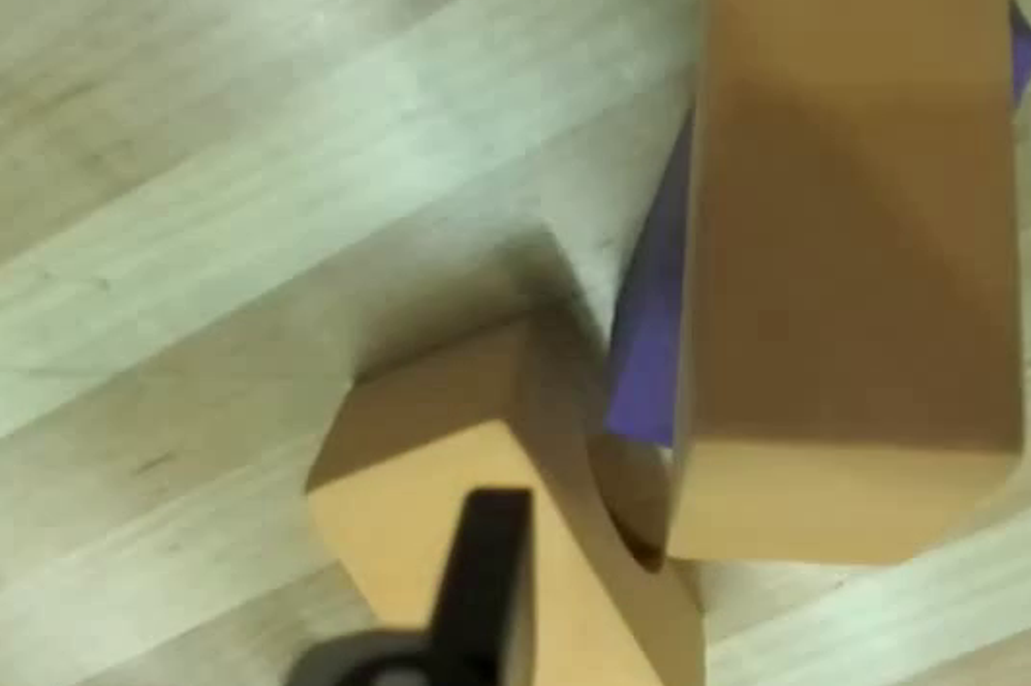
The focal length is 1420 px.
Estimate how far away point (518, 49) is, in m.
0.228
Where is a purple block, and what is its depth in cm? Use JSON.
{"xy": [642, 361], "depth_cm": 21.2}
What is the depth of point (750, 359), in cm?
15.9
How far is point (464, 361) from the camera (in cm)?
24.3
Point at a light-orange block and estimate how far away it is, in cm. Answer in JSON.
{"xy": [849, 404], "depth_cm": 15.8}
